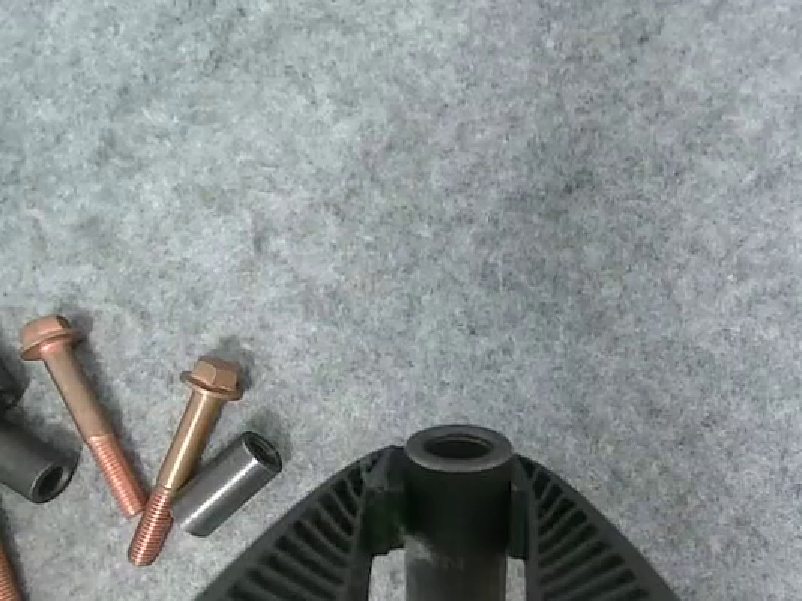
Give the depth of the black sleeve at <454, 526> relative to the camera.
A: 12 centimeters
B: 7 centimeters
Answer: A
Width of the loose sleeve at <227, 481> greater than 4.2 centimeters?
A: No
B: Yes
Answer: A
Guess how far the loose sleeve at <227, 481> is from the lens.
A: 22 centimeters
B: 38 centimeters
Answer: A
